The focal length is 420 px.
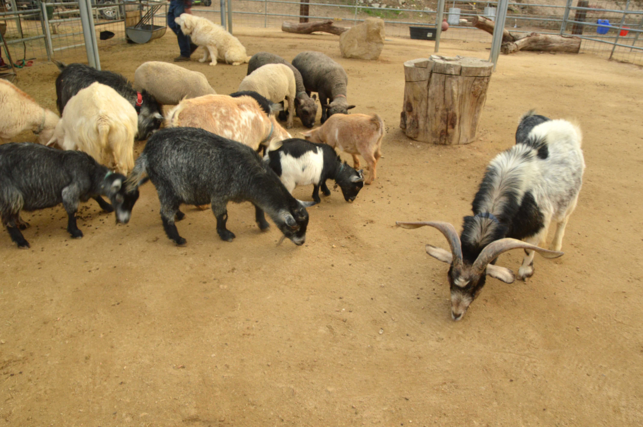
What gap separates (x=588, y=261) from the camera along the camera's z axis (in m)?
3.98

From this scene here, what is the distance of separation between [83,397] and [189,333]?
74cm

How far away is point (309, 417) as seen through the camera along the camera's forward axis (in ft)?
8.16

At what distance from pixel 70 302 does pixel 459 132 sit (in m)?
5.49

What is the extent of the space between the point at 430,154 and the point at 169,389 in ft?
16.1

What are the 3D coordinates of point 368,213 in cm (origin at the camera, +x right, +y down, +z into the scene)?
(53, 0, 477)

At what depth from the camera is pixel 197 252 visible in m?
4.00

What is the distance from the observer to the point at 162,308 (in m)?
3.29

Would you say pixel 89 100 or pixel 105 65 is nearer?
pixel 89 100

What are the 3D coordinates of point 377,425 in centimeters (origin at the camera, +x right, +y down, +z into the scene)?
(32, 123, 246)

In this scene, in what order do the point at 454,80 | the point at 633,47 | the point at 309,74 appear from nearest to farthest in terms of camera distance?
the point at 454,80 < the point at 309,74 < the point at 633,47

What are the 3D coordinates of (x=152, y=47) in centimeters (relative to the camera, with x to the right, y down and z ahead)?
(-507, -496, 1266)

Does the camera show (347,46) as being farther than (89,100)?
Yes

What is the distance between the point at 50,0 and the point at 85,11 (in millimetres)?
8258

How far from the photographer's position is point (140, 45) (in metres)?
12.8

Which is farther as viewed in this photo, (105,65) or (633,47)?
(633,47)

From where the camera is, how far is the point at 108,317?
10.5 ft

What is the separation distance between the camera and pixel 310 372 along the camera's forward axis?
9.12 ft

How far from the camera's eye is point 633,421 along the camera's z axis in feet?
8.28

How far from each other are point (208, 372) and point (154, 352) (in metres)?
0.44

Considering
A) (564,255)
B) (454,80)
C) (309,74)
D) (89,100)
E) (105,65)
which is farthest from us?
(105,65)

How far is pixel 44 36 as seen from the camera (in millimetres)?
9680

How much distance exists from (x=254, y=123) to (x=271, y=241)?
5.64ft
